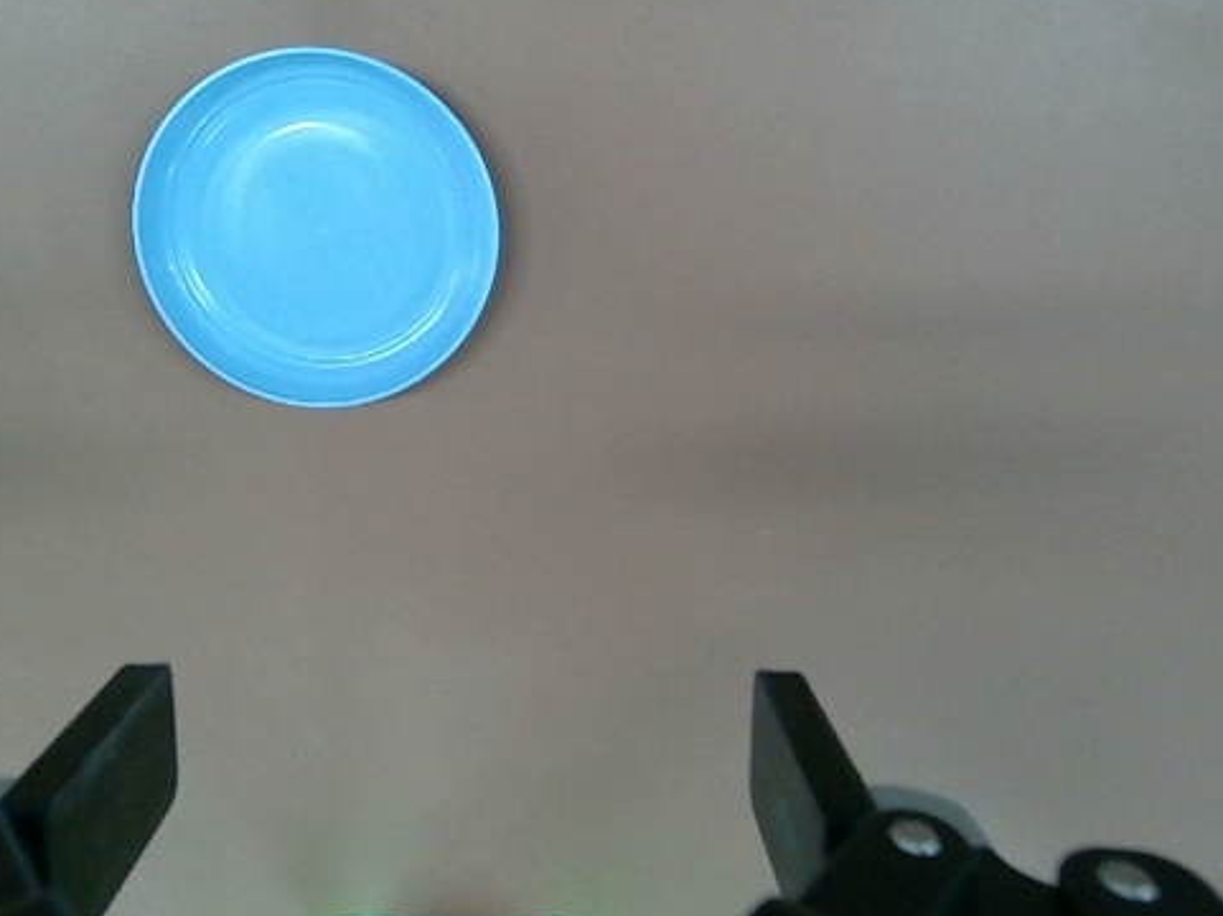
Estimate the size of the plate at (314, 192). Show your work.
True size ≈ 19.7 cm
Opposite edges: (133, 227), (497, 227)
Size in pixels = 497 - 133 = 364 px
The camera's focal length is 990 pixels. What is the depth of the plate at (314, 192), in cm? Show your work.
Depth = focal length * true size / size in pixels = 990 * 19.7 / 364 = 53.6 cm
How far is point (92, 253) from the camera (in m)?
0.559
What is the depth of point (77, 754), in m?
0.122
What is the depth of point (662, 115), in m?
0.549
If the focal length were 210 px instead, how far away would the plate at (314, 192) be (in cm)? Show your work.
Depth = focal length * true size / size in pixels = 210 * 19.7 / 364 = 11.4 cm
